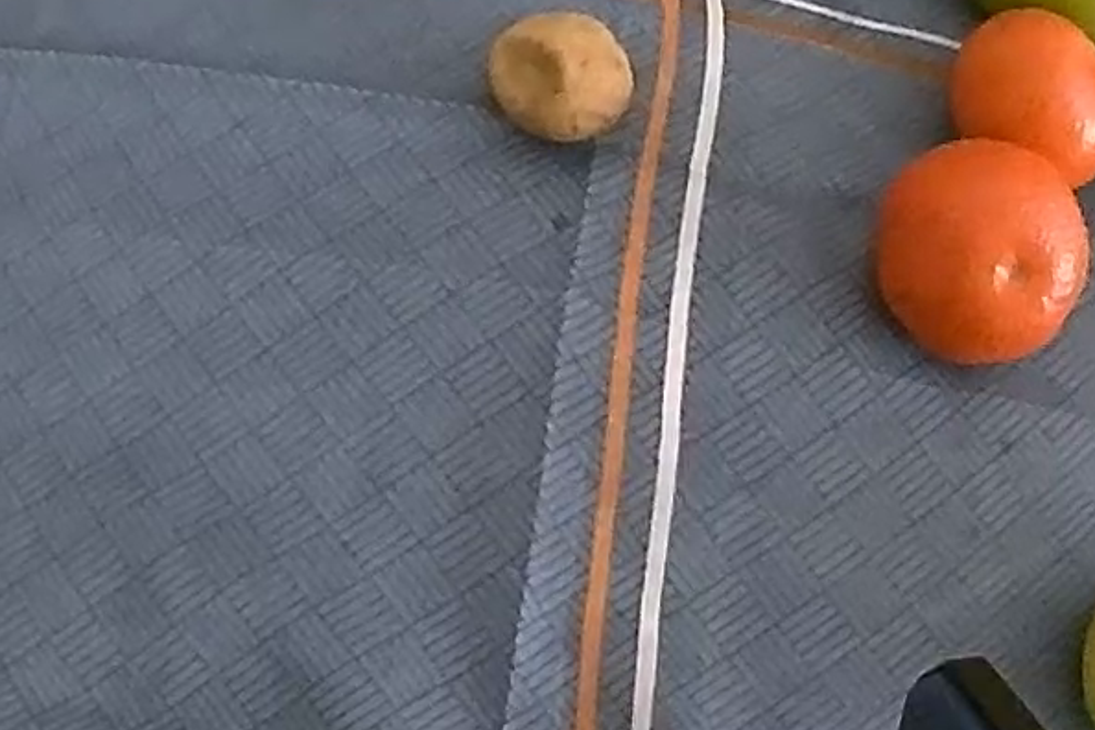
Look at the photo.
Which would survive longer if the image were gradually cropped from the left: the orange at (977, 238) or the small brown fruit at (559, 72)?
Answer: The orange.
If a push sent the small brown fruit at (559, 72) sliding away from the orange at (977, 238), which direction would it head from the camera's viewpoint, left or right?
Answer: Left.
